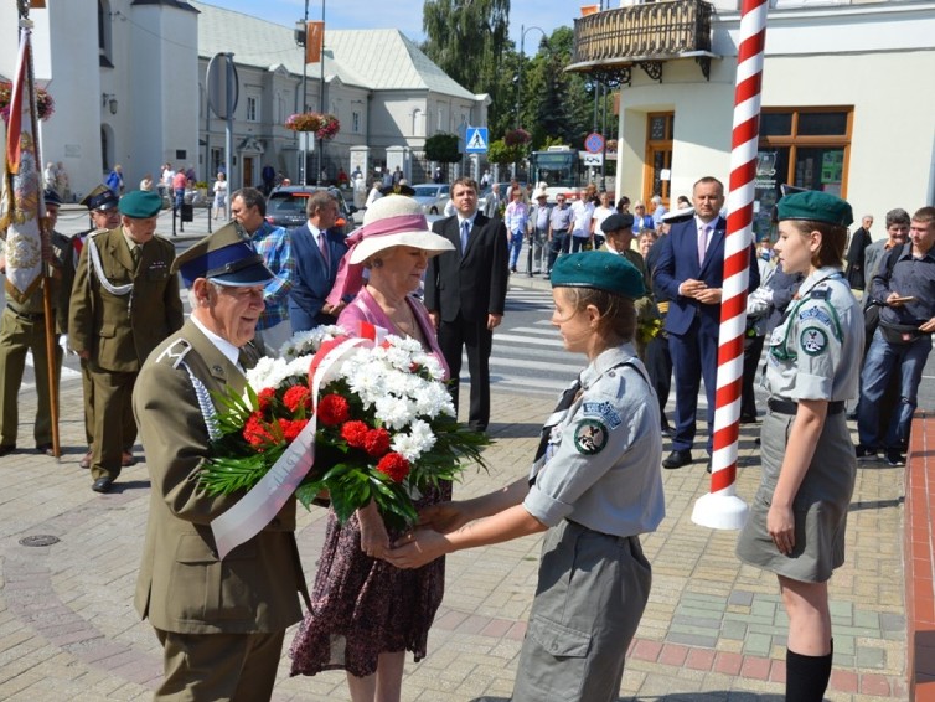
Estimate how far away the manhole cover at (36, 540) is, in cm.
643.8
